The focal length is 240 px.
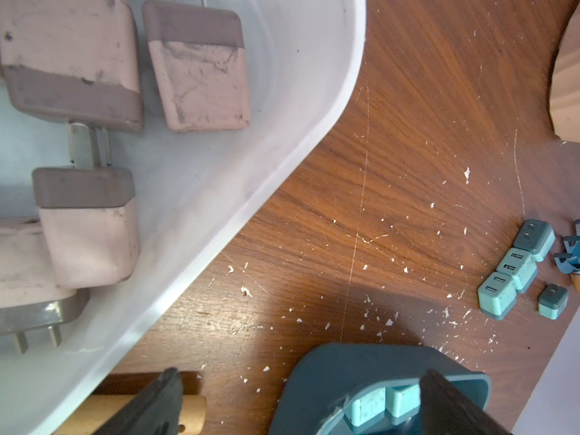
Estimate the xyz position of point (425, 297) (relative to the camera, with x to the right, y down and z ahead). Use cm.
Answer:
(15.7, 8.6, 27.4)

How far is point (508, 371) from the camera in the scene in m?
0.442

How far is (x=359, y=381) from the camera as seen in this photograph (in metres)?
0.168

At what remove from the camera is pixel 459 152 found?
240 millimetres

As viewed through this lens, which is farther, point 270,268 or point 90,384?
point 270,268

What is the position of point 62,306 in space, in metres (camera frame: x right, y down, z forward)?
(-0.103, 0.038, 0.112)

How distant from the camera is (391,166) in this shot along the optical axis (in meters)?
0.209

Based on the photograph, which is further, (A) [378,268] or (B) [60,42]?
(A) [378,268]

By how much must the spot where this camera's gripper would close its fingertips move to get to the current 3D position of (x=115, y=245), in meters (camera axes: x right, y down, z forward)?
(-0.076, -0.044, 0.010)

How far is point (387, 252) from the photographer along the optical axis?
0.231 metres

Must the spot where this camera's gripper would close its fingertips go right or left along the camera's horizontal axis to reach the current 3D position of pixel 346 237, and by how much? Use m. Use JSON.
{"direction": "right", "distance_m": 0.045}

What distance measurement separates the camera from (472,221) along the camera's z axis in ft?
0.906

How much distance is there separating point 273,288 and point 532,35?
1.123ft

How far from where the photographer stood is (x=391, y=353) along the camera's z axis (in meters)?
0.226

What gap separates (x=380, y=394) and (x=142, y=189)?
0.260 metres

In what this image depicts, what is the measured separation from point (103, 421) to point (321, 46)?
8.88 inches

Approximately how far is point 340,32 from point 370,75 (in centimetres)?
8.6

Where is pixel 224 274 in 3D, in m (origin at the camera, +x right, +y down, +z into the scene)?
(-0.045, 0.037, 0.169)

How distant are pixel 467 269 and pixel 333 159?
241 mm

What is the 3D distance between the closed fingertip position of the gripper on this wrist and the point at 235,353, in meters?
0.113

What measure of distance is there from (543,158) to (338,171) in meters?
0.316

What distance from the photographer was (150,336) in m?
0.158

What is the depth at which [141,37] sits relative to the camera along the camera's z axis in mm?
119

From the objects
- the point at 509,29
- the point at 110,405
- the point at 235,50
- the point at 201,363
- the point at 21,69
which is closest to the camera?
the point at 21,69

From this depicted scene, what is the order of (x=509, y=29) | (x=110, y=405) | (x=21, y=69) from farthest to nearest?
(x=509, y=29) → (x=110, y=405) → (x=21, y=69)

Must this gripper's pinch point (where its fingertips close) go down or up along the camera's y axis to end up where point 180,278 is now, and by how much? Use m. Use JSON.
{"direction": "up", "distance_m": 0.032}

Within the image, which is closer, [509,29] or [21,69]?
[21,69]
